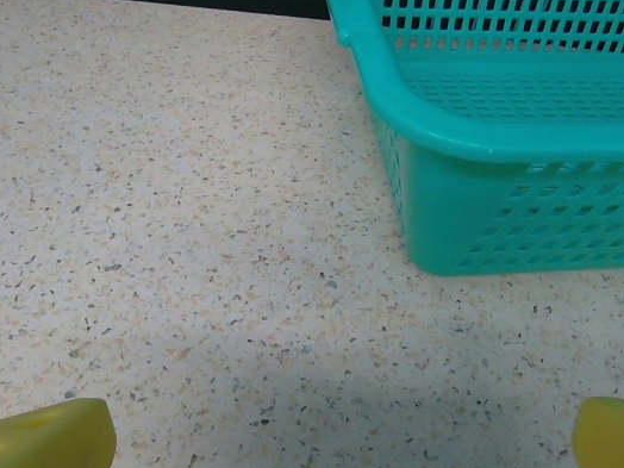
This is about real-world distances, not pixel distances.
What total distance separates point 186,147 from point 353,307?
145mm

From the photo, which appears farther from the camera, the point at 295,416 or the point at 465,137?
the point at 295,416

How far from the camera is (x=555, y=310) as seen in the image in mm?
209

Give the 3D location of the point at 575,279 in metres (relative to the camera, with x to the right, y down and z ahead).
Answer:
(0.130, 0.022, 0.221)

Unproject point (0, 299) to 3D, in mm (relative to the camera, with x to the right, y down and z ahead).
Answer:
(-134, 28, 205)

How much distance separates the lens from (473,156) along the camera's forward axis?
0.386 ft

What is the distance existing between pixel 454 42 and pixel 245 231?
0.23m

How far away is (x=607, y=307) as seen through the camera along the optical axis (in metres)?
0.21

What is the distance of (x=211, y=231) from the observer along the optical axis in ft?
0.77

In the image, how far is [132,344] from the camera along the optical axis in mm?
192

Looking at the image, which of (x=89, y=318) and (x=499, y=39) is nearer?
(x=89, y=318)

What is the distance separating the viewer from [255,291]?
0.695 ft

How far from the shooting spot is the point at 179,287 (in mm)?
212

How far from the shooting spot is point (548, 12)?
13.16 inches

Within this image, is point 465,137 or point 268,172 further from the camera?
point 268,172

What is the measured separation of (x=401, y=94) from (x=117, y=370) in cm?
14.8

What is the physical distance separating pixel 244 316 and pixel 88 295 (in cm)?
6.9

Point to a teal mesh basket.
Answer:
(525, 125)
